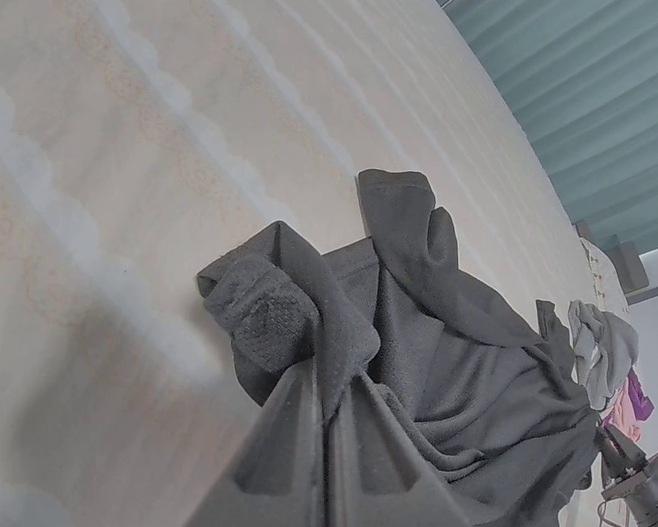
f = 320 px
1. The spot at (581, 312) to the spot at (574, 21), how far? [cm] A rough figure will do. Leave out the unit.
125
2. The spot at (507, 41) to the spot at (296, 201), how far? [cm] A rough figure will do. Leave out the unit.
153
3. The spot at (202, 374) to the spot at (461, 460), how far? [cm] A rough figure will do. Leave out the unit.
18
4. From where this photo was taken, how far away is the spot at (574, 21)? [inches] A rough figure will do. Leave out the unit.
35
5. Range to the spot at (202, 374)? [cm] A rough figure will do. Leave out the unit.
12
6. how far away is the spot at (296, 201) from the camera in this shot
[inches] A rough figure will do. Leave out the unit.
7
